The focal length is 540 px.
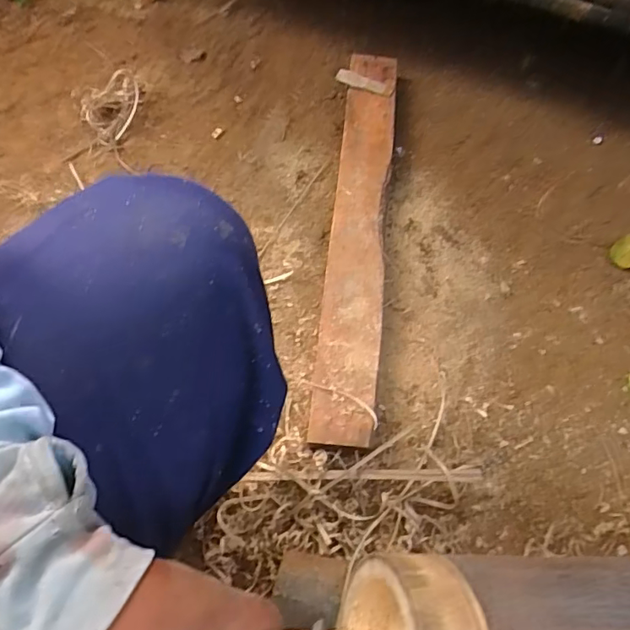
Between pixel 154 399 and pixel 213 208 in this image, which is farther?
pixel 213 208

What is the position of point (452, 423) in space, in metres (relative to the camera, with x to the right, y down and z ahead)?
(0.184, 0.146, 0.720)

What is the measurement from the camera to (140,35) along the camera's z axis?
1.046 metres

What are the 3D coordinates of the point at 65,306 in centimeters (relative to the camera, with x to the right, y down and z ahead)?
(-13.1, -0.4, 28.2)

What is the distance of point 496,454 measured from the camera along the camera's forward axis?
0.708 meters

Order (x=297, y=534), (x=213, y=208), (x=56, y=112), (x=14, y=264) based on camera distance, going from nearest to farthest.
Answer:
(x=14, y=264) < (x=213, y=208) < (x=297, y=534) < (x=56, y=112)

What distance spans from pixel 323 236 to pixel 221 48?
0.464m

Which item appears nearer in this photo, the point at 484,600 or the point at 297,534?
the point at 484,600

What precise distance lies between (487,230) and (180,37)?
25.84 inches

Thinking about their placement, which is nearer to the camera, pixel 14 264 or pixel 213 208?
pixel 14 264

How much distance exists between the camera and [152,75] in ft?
3.267

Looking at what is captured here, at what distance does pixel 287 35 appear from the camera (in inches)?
42.79

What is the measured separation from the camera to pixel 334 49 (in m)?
1.087

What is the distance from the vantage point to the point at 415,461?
69.4 centimetres

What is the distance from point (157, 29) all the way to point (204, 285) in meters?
0.914

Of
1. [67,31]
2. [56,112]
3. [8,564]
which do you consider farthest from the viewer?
[67,31]

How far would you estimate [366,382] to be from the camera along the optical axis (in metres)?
0.703

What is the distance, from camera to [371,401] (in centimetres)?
69.5

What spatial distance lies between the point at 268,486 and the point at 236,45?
81.7cm

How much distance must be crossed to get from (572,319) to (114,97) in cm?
82.2

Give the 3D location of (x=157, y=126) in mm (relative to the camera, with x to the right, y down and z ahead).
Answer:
(-271, -324, 922)

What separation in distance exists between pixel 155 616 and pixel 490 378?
0.617 meters

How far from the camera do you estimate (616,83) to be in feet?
3.644
